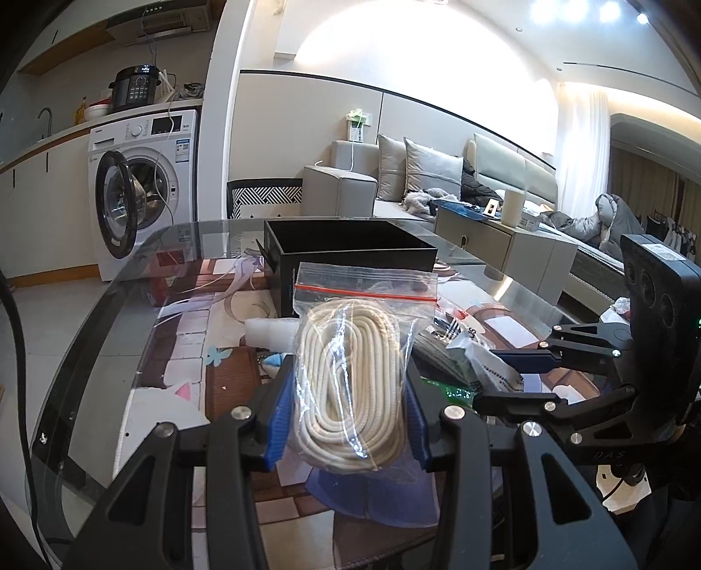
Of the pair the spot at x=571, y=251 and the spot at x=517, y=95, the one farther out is the spot at x=517, y=95.
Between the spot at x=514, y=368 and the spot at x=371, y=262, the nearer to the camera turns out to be the spot at x=514, y=368.
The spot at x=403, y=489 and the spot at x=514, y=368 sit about 112 mm from each other.
